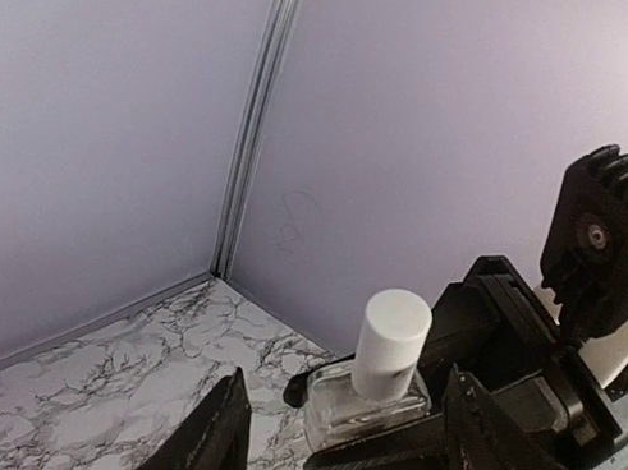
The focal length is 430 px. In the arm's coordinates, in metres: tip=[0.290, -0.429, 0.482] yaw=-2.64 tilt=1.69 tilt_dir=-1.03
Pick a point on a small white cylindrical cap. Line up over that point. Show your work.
Small white cylindrical cap: at (395, 326)
Spot straight below the gripper: (347, 396)
Error right in the image: about 0.006 m
Error up in the image: about 0.006 m
Image right, in the arm's axes = (cos(yaw), sin(yaw)) = (cos(-2.64), sin(-2.64)) = (-0.877, -0.481)
Image up, in the arm's axes = (-sin(yaw), cos(yaw)) = (0.481, -0.877)
Move = error right * image right + error up * image up = 0.006 * (-0.877, -0.481) + 0.006 * (0.481, -0.877) = (-0.002, -0.008) m
Target = tip + move = (0.290, -0.429) + (-0.002, -0.008) = (0.288, -0.437) m
Length of the move = sqrt((-0.002)^2 + (-0.008)^2) = 0.008 m
Lined up before moving (within 0.02 m)? 0.008 < 0.02, so yes
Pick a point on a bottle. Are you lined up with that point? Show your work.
Bottle: at (370, 394)
Spot straight below the gripper: (347, 396)
Error right in the image: about 0.009 m
Error up in the image: about 0.010 m
Image right, in the arm's axes = (cos(yaw), sin(yaw)) = (cos(-2.64), sin(-2.64)) = (-0.877, -0.481)
Image up, in the arm's axes = (-sin(yaw), cos(yaw)) = (0.481, -0.877)
Move = error right * image right + error up * image up = 0.009 * (-0.877, -0.481) + 0.010 * (0.481, -0.877) = (-0.003, -0.013) m
Target = tip + move = (0.290, -0.429) + (-0.003, -0.013) = (0.287, -0.442) m
Length of the move = sqrt((-0.003)^2 + (-0.013)^2) = 0.013 m
Lined up (within 0.02 m)? 0.013 < 0.02, so yes
